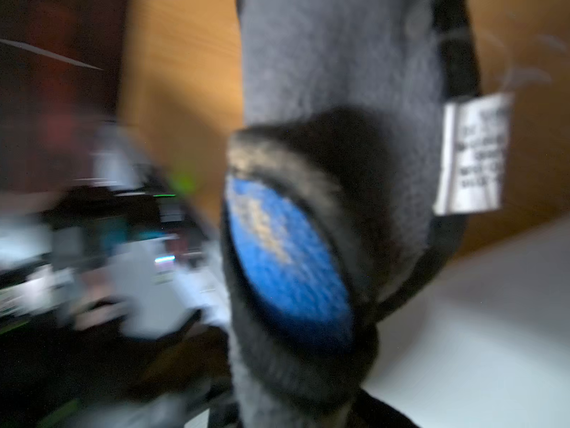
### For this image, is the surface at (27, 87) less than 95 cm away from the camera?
yes

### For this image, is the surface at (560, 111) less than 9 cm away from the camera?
no

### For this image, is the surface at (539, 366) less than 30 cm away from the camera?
yes

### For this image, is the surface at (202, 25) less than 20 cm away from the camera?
no

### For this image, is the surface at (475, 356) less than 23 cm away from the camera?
yes

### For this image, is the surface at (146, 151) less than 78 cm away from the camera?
yes

